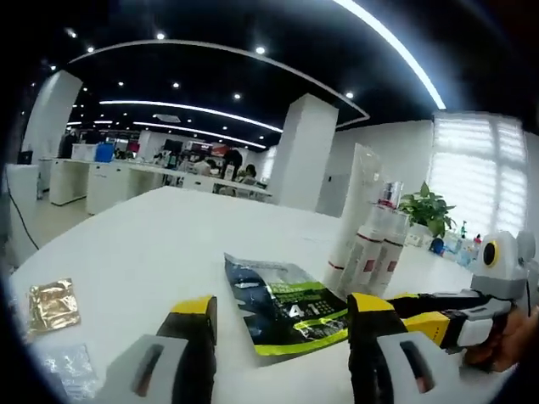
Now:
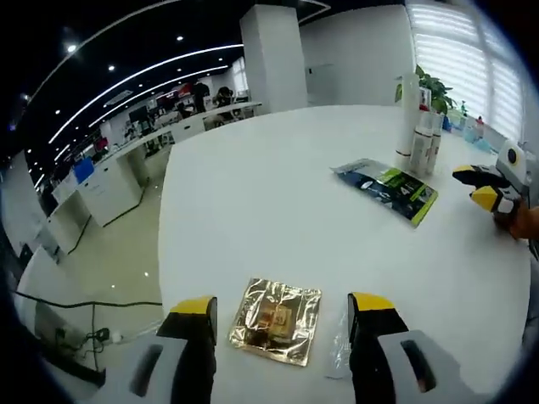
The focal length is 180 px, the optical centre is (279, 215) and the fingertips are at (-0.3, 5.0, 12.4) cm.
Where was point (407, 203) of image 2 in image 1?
[285, 329]
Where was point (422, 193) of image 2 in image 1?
[330, 322]
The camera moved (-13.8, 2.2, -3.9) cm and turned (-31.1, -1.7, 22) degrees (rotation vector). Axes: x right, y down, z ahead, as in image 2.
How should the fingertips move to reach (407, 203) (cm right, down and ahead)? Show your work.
In image 1: (285, 329)
Lens distortion: too large to triangulate
Depth ≈ 18.5 cm
Right of the camera ≈ 16.2 cm
Down from the camera ≈ -1.5 cm
From the fingertips = (right, down, depth) - fingertips = (16.2, -1.5, 18.5) - (-0.3, 5.0, 12.4) = (16.5, -6.5, 6.1) cm
Between the fingers? no
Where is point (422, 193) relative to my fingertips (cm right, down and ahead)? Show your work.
In image 1: (330, 322)
Lens distortion: too large to triangulate
Depth ≈ 19.7 cm
Right of the camera ≈ 20.5 cm
Down from the camera ≈ -3.2 cm
From the fingertips = (right, down, depth) - fingertips = (20.5, -3.2, 19.7) - (-0.3, 5.0, 12.4) = (20.8, -8.2, 7.3) cm
Between the fingers? no
